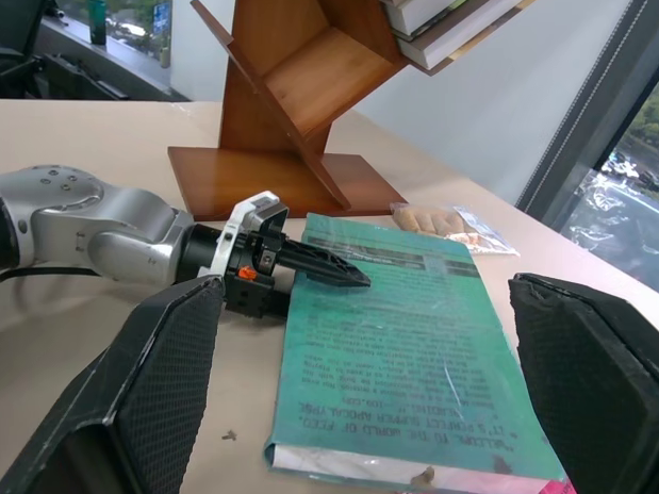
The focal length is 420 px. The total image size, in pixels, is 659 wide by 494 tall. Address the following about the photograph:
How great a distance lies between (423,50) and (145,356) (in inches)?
14.79

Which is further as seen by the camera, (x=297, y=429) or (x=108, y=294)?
(x=108, y=294)

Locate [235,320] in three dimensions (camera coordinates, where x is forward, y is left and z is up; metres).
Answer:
(0.321, 0.071, -0.056)

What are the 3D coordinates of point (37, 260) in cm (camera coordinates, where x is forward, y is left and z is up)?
(25.7, 18.0, -0.8)

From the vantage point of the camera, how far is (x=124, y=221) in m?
0.26

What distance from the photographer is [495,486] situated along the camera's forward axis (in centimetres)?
23.0

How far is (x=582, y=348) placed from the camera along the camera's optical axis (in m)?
0.07

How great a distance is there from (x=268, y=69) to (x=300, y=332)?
1.198ft

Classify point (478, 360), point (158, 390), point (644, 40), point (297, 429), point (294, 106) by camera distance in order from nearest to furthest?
point (158, 390)
point (297, 429)
point (478, 360)
point (294, 106)
point (644, 40)

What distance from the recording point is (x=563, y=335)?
77 mm

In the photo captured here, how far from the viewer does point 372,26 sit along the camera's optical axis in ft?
1.34

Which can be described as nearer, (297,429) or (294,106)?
(297,429)

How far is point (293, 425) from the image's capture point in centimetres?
23.6

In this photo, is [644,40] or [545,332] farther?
[644,40]

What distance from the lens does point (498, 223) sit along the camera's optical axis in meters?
0.60

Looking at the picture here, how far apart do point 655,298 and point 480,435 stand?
1.419ft

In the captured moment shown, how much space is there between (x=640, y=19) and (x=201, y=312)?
0.81 metres

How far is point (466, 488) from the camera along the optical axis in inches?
9.07

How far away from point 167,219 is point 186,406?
0.752 feet

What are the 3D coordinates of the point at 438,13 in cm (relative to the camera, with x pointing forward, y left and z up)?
(37.5, -9.7, 21.0)

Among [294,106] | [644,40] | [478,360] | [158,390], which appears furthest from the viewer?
[644,40]

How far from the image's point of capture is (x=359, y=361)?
0.28 m

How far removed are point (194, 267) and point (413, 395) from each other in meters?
0.16
